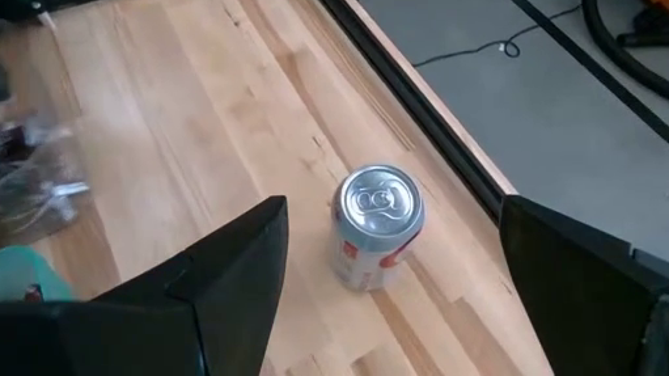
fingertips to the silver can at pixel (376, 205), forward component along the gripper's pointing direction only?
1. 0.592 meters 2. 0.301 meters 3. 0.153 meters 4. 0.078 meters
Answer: 3
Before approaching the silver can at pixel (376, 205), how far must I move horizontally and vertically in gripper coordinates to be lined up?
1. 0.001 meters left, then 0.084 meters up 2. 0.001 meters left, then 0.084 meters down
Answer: 2
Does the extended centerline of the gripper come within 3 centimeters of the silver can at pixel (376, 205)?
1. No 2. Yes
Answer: 1
